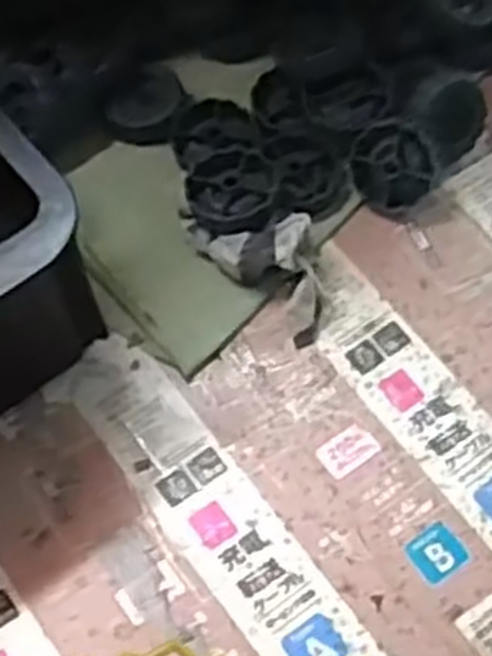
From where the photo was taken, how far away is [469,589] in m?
0.38

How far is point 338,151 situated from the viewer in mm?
460

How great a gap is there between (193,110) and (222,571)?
0.21 metres

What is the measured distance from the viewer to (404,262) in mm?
450

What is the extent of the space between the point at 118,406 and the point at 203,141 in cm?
13.1

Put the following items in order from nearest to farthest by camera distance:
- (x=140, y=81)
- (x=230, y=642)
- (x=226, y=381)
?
(x=230, y=642) < (x=226, y=381) < (x=140, y=81)

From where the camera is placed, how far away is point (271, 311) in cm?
44.1

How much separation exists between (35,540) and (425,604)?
15.4 centimetres

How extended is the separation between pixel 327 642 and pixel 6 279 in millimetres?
173

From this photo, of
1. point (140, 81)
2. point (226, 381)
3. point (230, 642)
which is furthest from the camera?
point (140, 81)

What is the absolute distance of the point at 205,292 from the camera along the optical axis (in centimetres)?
44.6

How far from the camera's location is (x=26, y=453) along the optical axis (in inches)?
16.63

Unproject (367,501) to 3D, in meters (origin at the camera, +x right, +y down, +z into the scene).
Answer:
(0.048, 0.069, 0.399)

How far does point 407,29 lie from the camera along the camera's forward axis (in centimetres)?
49.8

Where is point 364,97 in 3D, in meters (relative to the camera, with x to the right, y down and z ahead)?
(0.054, -0.104, 0.469)

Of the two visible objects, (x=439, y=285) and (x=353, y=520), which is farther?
(x=439, y=285)

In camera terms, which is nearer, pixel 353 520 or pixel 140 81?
pixel 353 520

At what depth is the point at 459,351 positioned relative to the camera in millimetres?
429

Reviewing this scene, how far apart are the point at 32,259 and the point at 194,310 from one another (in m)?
0.11

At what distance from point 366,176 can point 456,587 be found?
0.19 m

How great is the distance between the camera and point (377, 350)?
16.97 inches

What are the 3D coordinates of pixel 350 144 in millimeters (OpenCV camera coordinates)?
(47, -80, 455)

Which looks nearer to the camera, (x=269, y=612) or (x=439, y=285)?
(x=269, y=612)
